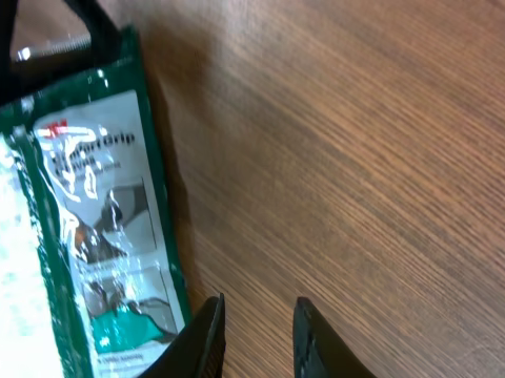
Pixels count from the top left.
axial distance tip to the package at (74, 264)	78 millimetres
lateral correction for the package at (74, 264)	Left
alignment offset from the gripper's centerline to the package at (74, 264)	100 millimetres to the left, then 43 millimetres down
